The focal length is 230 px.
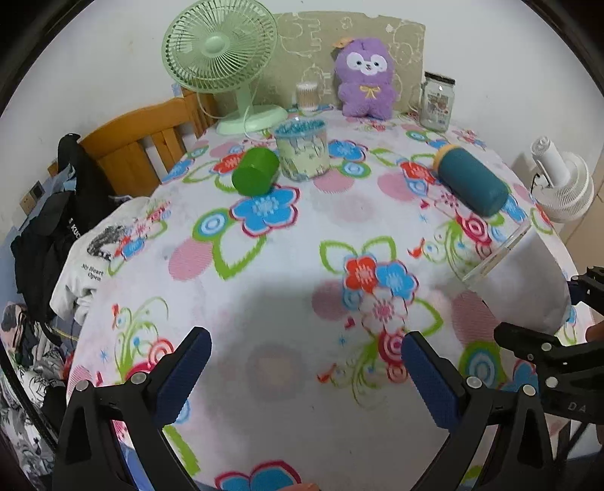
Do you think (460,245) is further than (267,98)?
No

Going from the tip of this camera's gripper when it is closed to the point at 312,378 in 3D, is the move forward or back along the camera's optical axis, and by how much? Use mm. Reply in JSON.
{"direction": "forward", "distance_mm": 23}

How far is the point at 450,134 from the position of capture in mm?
405

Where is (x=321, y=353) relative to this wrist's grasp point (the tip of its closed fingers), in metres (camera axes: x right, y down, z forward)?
(0.013, 0.032, 0.033)

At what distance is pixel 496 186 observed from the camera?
202mm

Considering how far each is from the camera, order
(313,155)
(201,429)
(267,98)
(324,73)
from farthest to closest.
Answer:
(267,98) > (324,73) > (313,155) > (201,429)

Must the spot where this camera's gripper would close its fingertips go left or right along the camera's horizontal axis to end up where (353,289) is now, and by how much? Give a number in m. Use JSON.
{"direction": "right", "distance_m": 0.042}

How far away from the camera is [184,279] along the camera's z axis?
0.700ft

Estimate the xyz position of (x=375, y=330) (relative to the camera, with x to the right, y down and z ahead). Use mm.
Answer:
(55, 52, 171)

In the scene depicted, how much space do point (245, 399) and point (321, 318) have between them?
8.7 centimetres

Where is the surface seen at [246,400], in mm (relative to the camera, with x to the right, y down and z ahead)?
(-42, 100, 145)

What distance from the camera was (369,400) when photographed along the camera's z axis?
0.14 meters

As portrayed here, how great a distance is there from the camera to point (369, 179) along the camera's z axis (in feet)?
0.94

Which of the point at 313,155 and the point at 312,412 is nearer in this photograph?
the point at 312,412

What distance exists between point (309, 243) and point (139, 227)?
0.823 feet

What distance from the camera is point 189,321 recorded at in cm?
18.6

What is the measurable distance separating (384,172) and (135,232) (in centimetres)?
36.7

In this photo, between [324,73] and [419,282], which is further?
[324,73]

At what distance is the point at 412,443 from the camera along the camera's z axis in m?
0.11

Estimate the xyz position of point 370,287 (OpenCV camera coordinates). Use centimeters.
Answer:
(5.7, 2.0, 19.4)

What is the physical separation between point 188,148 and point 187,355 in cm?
73.9

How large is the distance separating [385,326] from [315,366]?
64mm

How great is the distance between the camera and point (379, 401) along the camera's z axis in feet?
0.45

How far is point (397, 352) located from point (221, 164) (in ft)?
1.21

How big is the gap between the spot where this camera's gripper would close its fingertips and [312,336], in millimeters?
47

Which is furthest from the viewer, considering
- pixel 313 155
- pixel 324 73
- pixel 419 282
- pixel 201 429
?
pixel 324 73

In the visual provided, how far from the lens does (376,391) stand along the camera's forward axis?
0.468 feet
